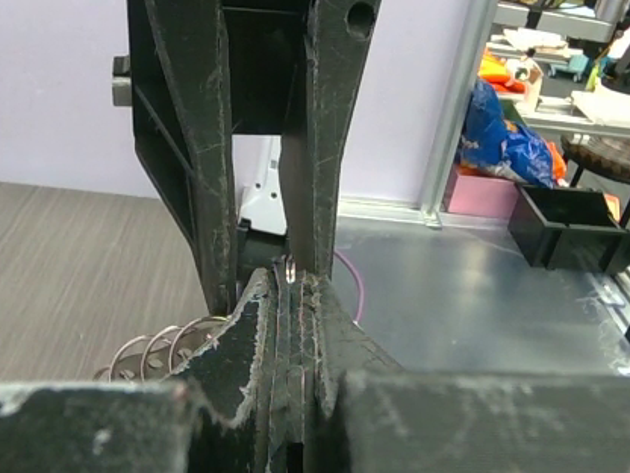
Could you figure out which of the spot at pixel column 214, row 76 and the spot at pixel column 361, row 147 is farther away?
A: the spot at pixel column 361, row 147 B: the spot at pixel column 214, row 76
A
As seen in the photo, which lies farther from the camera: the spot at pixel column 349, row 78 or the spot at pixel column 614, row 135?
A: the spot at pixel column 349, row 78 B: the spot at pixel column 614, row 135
B
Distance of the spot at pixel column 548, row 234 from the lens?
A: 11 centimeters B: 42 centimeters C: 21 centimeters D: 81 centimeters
D
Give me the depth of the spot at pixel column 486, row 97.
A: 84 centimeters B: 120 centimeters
A
